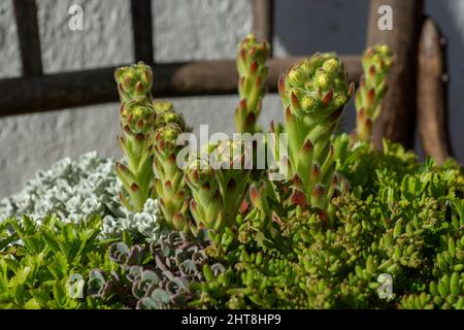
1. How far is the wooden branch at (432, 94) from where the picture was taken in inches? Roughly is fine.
38 in
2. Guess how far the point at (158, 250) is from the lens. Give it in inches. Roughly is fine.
24 in
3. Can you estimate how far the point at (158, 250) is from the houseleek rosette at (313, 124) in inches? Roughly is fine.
5 in
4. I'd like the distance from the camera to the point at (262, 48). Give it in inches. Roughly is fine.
28 in
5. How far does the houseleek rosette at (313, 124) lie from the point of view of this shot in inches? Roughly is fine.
24 in
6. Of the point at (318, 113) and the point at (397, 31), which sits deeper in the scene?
the point at (397, 31)
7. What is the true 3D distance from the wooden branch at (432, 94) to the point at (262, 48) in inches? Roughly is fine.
13 in
